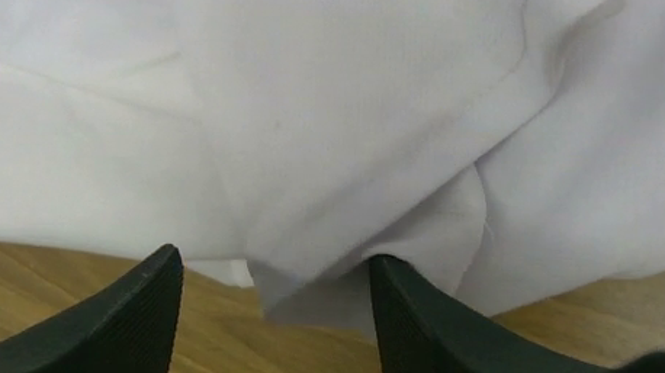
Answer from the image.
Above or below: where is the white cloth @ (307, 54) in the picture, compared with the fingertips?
above
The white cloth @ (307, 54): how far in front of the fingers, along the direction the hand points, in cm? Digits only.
3.1
